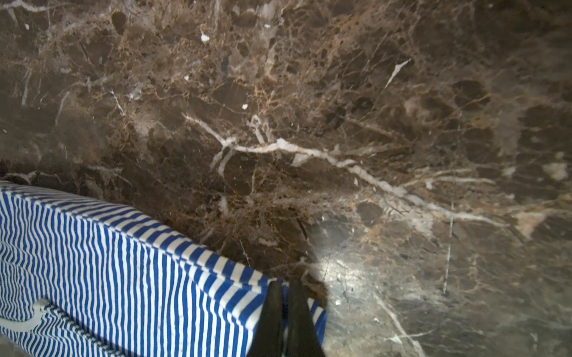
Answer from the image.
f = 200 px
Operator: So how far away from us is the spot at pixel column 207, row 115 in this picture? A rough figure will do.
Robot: approx. 16 cm
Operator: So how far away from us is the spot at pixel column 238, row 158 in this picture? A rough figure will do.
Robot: approx. 16 cm
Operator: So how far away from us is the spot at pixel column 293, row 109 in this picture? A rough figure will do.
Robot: approx. 14 cm
